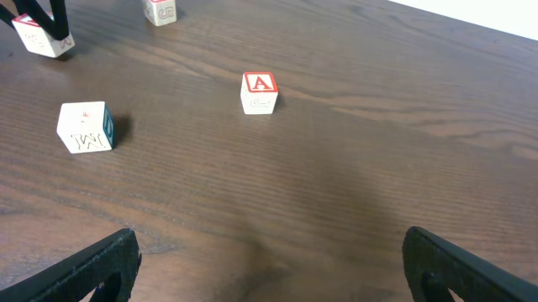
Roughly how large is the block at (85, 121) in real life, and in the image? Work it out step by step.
True size: about 3.9 cm
Edge pixels: (84, 103), (87, 152)
Apparent size = sqrt((87 - 84)^2 + (152 - 103)^2) = 49 px
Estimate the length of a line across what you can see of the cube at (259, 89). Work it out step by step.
True size: about 4.0 cm
Edge pixels: (259, 72), (259, 113)
Apparent size = 113 - 72 = 41 px
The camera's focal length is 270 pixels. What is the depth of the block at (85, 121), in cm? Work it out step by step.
Depth = focal length * true size / apparent size = 270 * 3.9 / 49 = 21.5 cm
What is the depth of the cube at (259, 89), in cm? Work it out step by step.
Depth = focal length * true size / apparent size = 270 * 4.0 / 41 = 26.3 cm
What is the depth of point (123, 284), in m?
0.09
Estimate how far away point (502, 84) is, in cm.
40.8
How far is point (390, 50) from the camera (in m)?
0.41
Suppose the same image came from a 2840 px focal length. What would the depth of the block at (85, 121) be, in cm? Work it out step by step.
Depth = focal length * true size / apparent size = 2840 * 3.9 / 49 = 226.0 cm
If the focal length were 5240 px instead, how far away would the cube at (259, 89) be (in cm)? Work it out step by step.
Depth = focal length * true size / apparent size = 5240 * 4.0 / 41 = 511.2 cm
